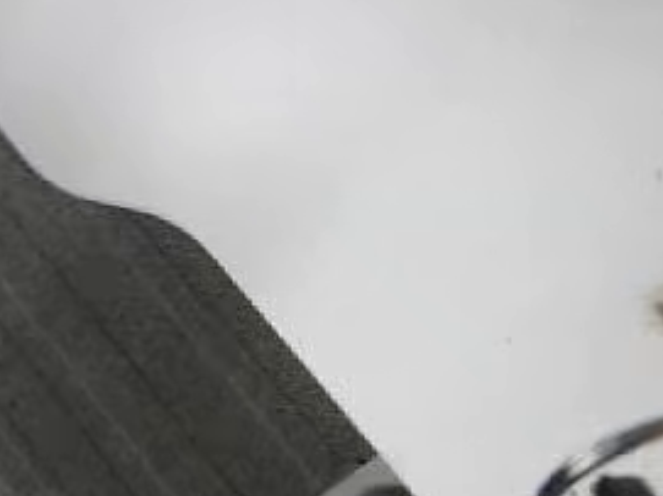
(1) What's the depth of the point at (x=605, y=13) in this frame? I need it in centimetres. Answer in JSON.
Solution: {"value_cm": 25.2}
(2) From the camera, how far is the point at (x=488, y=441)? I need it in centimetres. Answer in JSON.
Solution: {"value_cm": 26.4}
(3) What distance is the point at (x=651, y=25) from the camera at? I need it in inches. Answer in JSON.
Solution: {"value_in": 9.7}
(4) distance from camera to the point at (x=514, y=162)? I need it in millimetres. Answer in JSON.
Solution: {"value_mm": 264}
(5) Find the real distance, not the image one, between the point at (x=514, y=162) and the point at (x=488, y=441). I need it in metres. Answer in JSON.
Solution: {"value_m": 0.062}
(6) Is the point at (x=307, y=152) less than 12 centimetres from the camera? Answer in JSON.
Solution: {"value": false}
